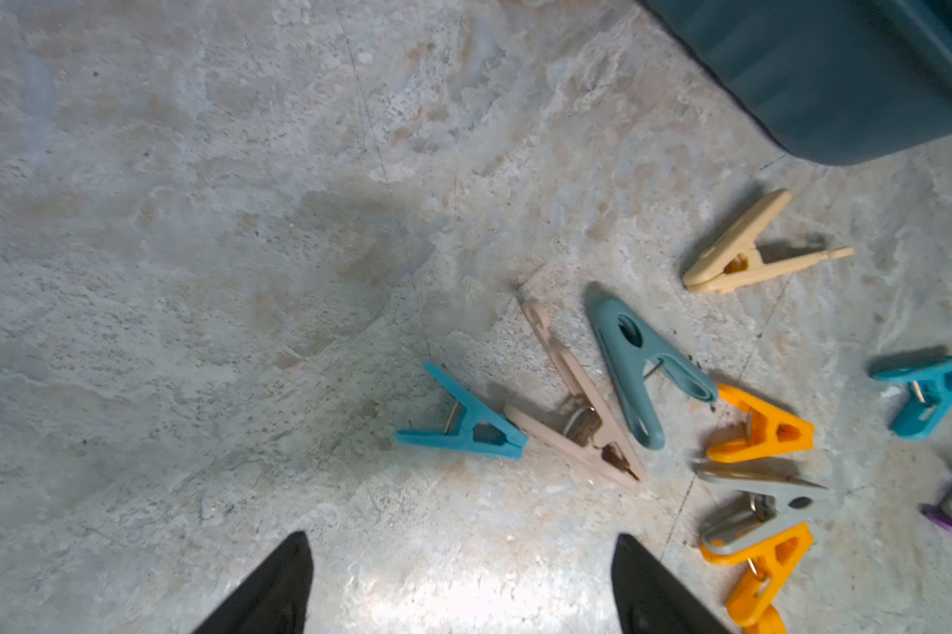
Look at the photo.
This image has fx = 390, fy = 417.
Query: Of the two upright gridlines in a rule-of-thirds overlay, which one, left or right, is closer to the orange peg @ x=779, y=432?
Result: Right.
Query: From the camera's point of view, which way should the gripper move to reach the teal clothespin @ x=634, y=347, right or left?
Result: Right.
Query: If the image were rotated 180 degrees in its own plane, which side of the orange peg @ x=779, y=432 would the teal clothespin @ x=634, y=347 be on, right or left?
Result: Right.
